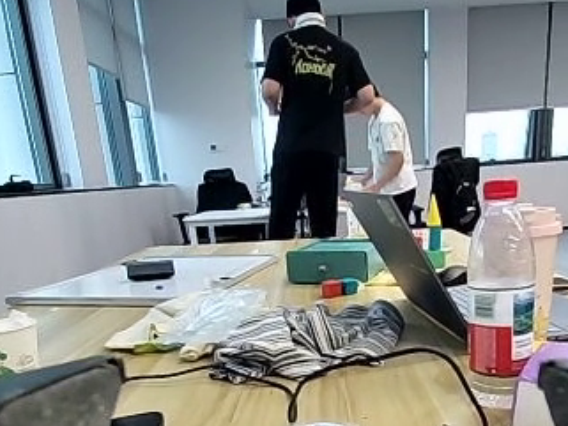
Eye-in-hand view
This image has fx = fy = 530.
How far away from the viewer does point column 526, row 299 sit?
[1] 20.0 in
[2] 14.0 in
1

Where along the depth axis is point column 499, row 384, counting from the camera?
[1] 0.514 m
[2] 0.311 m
1

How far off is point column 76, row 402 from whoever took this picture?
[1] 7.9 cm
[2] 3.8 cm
1

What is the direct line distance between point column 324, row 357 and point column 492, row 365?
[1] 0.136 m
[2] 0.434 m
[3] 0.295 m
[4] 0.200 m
4

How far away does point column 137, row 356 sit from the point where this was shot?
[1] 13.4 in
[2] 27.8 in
2

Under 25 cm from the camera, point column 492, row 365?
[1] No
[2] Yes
1

